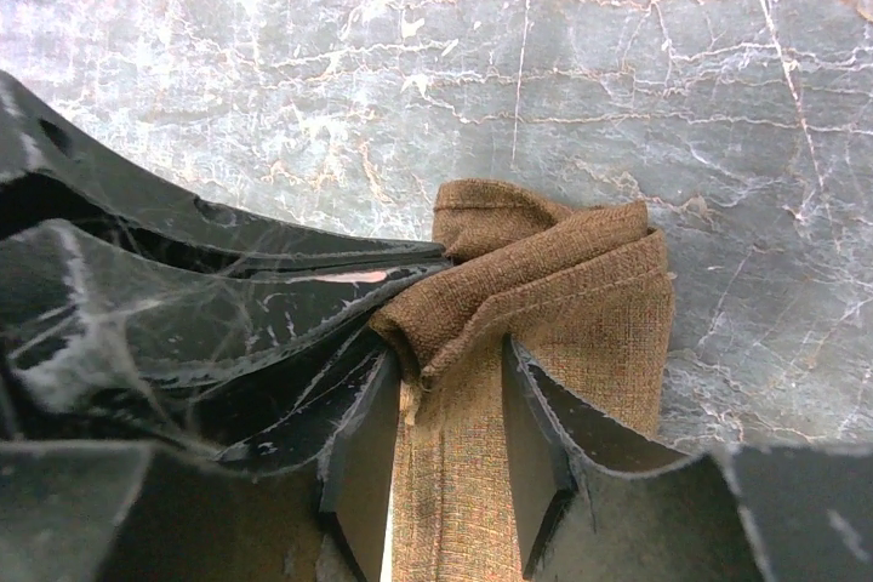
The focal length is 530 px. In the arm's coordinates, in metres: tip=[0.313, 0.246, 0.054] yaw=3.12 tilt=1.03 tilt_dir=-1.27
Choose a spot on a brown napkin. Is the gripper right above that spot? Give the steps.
Brown napkin: at (559, 281)
Going straight down, the gripper lands at: (450, 351)
Error right in the picture ~ 0.030 m
Error up in the picture ~ 0.020 m
Picture right, in the arm's axes = (cos(yaw), sin(yaw)) = (cos(3.12), sin(3.12)) = (-1.000, 0.022)
Picture up, in the arm's axes = (-sin(yaw), cos(yaw)) = (-0.022, -1.000)
Move = error right * picture right + error up * picture up = 0.030 * (-1.000, 0.022) + 0.020 * (-0.022, -1.000) = (-0.030, -0.019) m
New position = tip + move = (0.313, 0.246) + (-0.030, -0.019) = (0.283, 0.227) m
Distance to move = sqrt((-0.030)**2 + (-0.019)**2) = 0.036 m
Lined up (within 0.02 m)? 0.036 >= 0.02, so no
